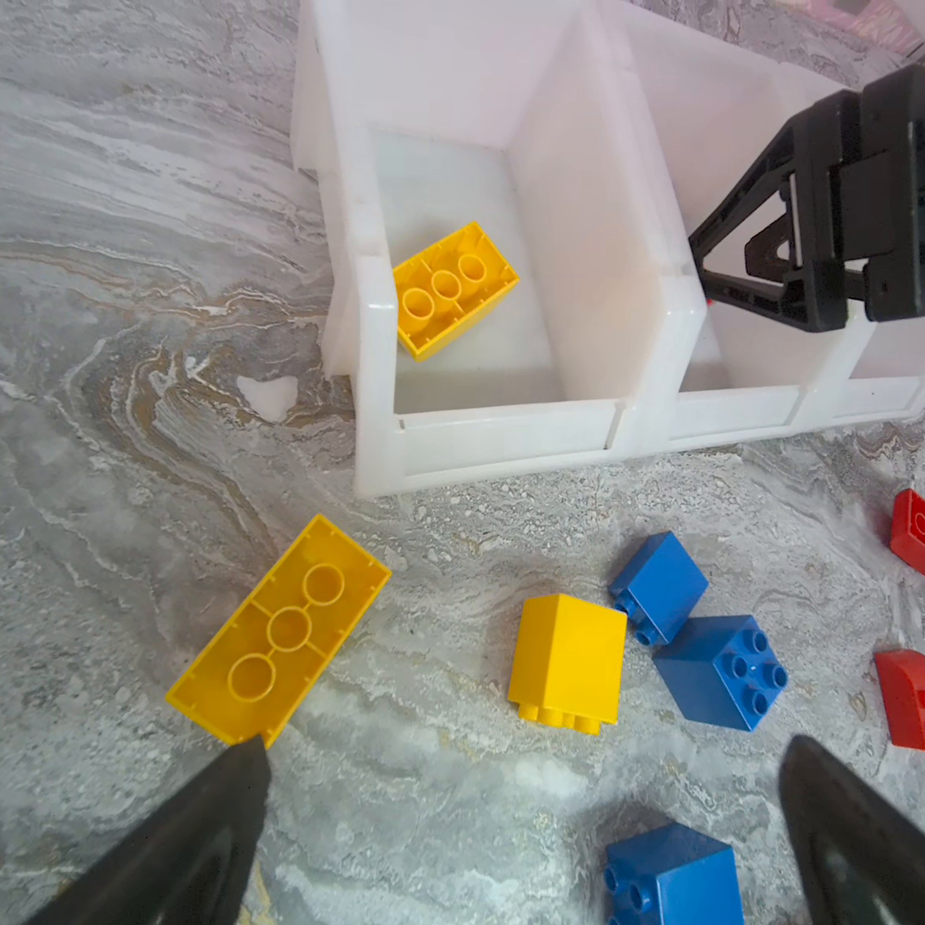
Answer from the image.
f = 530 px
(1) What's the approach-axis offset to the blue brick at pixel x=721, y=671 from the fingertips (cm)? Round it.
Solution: about 10 centimetres
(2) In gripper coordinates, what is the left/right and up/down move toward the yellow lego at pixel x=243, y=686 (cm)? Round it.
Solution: left by 8 centimetres and down by 4 centimetres
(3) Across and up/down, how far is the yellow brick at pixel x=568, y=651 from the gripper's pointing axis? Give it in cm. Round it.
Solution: right by 2 centimetres and down by 6 centimetres
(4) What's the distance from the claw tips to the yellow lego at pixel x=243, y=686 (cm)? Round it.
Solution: about 11 centimetres
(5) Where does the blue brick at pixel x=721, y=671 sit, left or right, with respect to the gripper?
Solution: right
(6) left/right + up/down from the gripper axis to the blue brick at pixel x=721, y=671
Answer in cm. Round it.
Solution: right by 8 centimetres and down by 8 centimetres
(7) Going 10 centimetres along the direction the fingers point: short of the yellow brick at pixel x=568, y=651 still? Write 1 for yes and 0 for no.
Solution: 0
